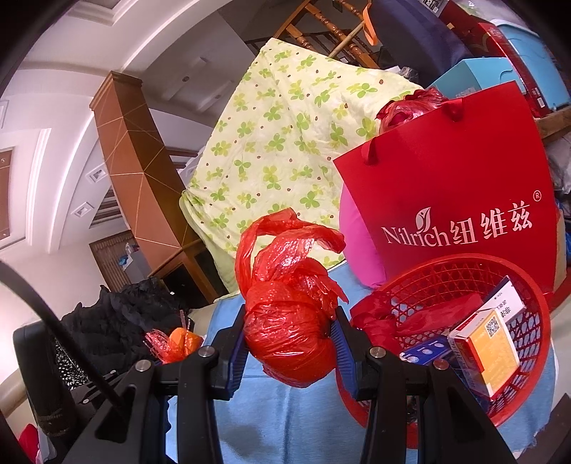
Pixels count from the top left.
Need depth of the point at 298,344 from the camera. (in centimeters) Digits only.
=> 9.4
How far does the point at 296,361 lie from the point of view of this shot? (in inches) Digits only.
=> 3.6
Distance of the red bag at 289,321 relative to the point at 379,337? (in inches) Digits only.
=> 4.8
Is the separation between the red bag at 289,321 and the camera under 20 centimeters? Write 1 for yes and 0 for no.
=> 1
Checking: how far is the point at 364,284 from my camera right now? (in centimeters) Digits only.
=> 57.8
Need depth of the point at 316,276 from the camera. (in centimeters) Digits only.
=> 12.0
